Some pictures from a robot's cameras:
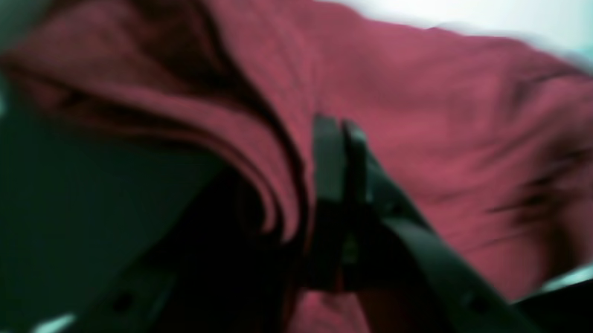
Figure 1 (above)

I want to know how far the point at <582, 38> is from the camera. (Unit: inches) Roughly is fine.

15

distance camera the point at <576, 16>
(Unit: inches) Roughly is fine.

14

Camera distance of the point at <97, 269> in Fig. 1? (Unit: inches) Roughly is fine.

6

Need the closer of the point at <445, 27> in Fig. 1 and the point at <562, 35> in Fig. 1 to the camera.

point at <445, 27> in Fig. 1

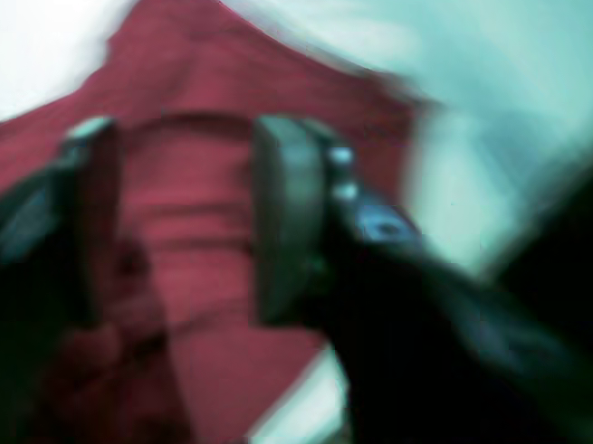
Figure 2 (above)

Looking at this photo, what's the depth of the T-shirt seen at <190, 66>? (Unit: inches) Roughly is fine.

11

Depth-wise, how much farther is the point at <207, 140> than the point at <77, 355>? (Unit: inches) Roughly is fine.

3

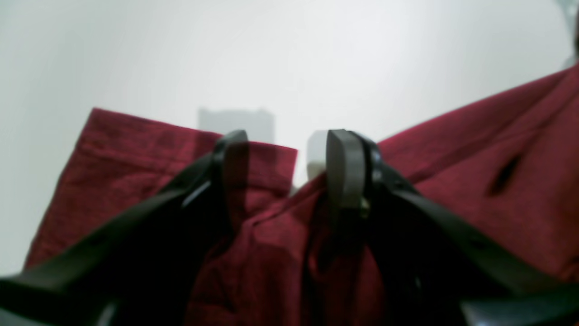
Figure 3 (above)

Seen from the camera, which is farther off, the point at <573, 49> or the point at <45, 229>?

point at <573, 49>

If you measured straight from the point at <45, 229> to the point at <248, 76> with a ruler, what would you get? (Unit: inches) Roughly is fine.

5

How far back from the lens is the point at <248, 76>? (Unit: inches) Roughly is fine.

5

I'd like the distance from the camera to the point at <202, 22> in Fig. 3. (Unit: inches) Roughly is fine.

5

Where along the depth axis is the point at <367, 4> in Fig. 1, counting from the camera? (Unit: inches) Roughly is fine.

8

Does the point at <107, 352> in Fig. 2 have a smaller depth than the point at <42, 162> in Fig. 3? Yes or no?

No.

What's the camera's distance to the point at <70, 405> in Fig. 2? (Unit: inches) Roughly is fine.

7

